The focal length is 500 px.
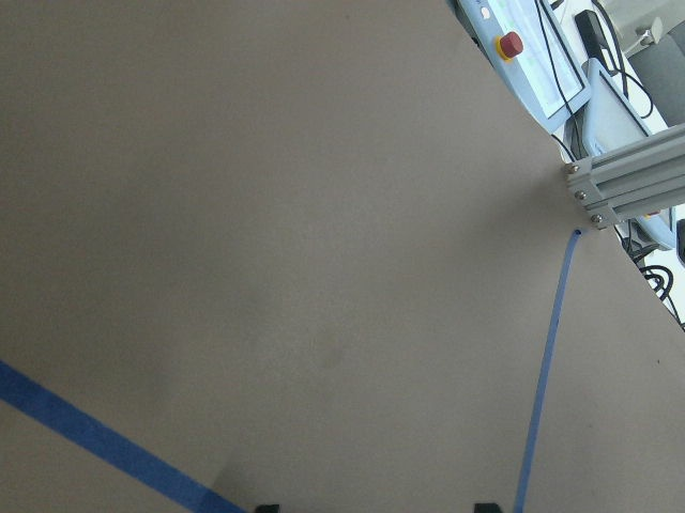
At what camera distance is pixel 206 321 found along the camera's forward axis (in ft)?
0.729

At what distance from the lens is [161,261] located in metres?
0.216

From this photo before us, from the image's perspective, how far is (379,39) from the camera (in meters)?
0.348

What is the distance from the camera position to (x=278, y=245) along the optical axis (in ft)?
0.839

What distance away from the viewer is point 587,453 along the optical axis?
392 mm

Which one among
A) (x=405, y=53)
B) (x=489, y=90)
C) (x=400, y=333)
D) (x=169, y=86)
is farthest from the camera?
(x=489, y=90)

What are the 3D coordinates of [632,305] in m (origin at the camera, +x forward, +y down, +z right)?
(0.509, 0.047, 0.296)

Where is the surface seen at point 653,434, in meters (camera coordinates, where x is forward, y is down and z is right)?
(0.474, 0.168, 0.297)

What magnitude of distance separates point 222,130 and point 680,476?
0.540 m

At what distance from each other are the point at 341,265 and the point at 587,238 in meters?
0.307

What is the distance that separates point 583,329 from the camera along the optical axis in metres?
0.435

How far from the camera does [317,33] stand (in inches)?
12.24

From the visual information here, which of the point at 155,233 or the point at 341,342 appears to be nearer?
the point at 155,233

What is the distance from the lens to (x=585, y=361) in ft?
1.389

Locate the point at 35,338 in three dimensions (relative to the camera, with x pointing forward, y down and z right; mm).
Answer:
(180, 29, -112)

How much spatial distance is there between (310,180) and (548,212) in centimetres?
25.8

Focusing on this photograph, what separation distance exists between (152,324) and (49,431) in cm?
5.2

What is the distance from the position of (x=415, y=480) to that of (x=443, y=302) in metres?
0.109

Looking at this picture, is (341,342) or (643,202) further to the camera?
(643,202)

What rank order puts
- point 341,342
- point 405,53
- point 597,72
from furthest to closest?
1. point 597,72
2. point 405,53
3. point 341,342

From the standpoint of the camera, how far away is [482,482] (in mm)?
308

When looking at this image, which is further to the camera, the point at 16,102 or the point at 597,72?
the point at 597,72

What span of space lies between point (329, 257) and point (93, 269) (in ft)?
0.392
